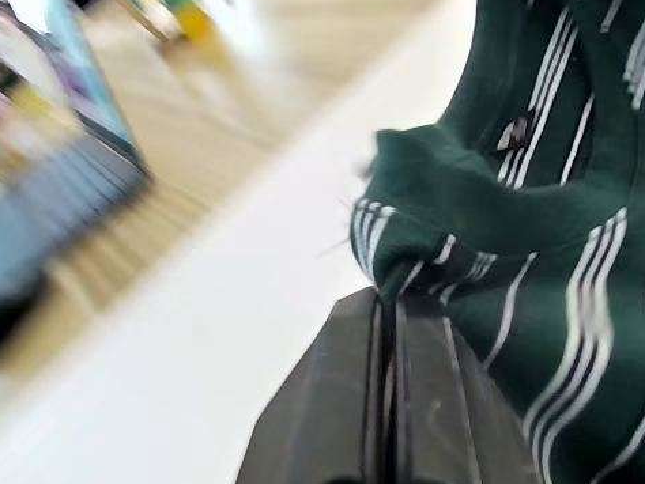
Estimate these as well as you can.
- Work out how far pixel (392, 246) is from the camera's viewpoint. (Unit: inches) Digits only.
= 3
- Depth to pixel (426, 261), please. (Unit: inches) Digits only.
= 3
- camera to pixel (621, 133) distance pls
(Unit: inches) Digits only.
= 7
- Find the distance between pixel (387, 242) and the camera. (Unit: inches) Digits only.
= 3
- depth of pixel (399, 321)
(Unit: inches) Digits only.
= 3
